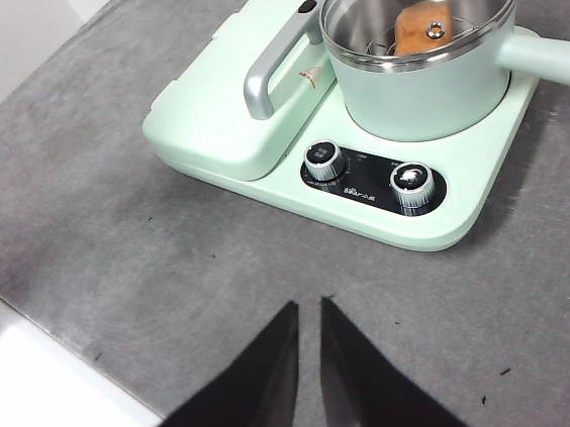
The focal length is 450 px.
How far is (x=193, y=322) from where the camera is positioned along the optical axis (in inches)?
17.14

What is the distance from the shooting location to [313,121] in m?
0.453

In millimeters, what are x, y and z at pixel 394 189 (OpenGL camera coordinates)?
(87, 19, -356)

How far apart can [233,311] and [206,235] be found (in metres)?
0.100

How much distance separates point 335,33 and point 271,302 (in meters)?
0.242

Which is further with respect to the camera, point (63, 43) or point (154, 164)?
point (63, 43)

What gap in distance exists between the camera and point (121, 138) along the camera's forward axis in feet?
2.104

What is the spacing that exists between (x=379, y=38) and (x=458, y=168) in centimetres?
13.2

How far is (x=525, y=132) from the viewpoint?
1.401ft

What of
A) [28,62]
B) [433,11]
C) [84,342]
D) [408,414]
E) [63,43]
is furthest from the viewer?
[28,62]

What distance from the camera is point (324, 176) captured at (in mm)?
398

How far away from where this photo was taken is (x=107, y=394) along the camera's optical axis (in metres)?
0.424

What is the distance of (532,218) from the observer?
0.378m

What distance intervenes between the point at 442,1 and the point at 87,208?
0.462 m

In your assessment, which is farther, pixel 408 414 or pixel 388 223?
pixel 388 223

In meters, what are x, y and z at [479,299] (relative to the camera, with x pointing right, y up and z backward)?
(0.154, -0.068, -0.357)

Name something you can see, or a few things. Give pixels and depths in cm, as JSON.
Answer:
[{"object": "potatoes", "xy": [420, 26], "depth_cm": 34.6}, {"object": "steamer", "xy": [431, 91], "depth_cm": 34.5}]

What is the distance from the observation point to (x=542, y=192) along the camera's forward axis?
38.7 centimetres
